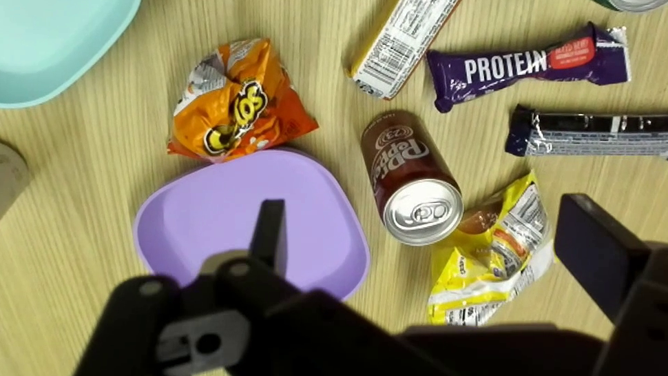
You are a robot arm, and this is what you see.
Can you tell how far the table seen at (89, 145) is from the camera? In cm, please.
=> 40.7
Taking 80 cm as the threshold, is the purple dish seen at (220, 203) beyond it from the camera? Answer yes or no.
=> No
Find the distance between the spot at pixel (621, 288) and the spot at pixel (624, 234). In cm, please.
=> 1.4
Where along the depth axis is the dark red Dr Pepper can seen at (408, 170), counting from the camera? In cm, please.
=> 33.3
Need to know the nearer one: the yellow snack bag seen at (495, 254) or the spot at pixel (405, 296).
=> yellow snack bag seen at (495, 254)
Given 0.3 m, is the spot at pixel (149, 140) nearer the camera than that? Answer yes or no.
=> No
